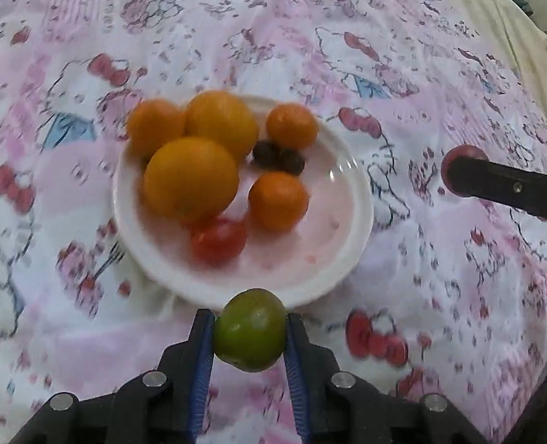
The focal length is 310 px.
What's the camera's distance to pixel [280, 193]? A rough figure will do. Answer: 0.22 m
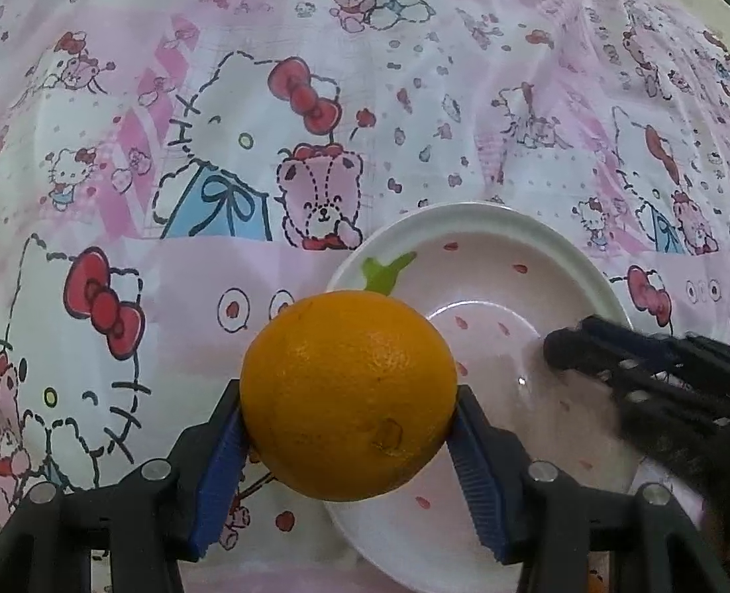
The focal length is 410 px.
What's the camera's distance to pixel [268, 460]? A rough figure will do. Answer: 0.10 m
